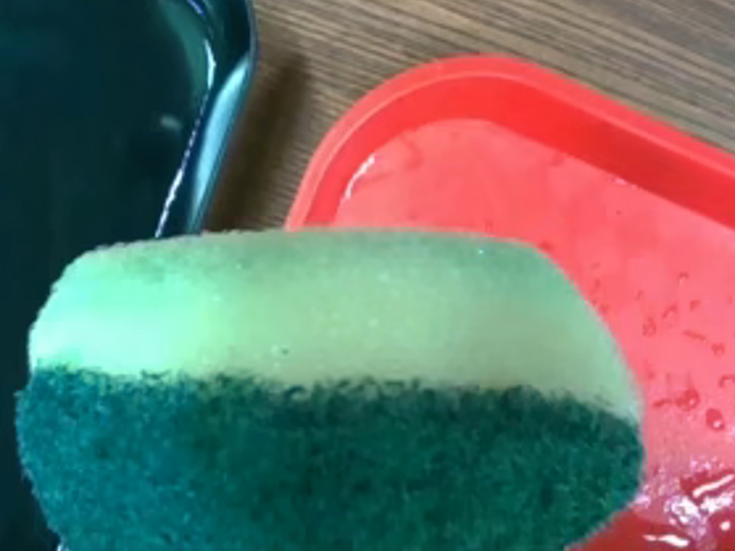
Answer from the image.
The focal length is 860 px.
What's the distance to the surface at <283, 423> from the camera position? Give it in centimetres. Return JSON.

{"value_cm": 6.8}

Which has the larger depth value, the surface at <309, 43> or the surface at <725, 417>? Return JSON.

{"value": "surface at <725, 417>"}

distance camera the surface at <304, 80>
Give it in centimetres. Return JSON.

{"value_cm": 23.1}

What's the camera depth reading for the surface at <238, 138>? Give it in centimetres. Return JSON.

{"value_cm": 23.0}

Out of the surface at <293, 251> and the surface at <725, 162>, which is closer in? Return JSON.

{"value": "surface at <293, 251>"}

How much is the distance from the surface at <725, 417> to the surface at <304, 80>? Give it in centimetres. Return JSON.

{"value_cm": 16.2}

